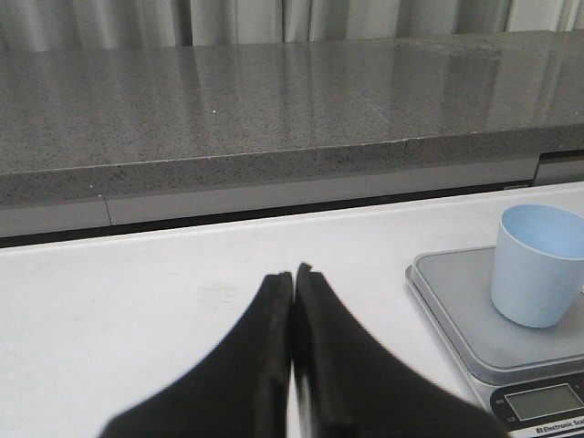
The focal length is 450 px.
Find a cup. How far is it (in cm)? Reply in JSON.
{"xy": [538, 269], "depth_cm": 33.6}
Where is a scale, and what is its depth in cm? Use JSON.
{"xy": [524, 371], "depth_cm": 34.7}
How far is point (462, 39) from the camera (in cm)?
110.0
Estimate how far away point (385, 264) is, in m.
0.50
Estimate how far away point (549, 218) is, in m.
0.38
